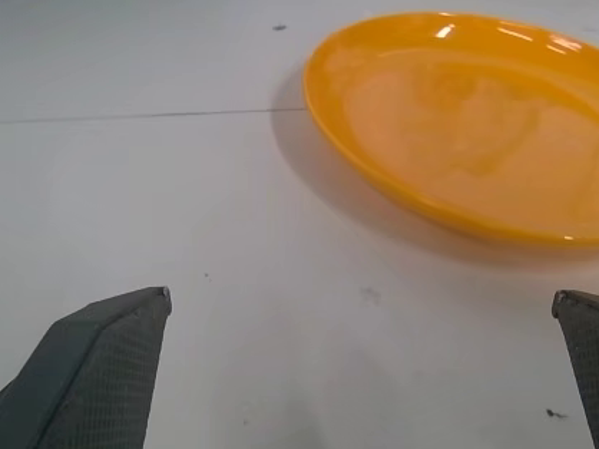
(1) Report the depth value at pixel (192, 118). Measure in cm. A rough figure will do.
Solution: 27 cm
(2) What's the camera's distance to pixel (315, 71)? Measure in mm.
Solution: 276 mm
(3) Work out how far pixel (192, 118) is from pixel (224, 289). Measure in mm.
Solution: 107 mm
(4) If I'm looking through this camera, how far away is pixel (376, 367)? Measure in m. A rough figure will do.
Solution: 0.17 m
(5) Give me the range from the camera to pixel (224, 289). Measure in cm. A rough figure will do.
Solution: 19 cm
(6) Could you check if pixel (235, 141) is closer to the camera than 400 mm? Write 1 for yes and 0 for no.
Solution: 1
